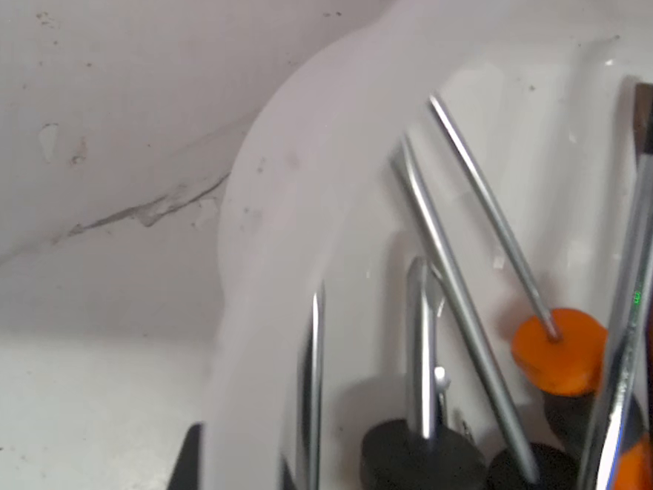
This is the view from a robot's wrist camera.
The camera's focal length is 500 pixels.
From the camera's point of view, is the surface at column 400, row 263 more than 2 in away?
yep
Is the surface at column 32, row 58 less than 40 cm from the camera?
yep
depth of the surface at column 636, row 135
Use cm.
12.7
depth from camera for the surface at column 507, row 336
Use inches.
5.3
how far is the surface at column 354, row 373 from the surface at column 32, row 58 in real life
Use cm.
13.5
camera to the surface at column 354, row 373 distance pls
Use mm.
126
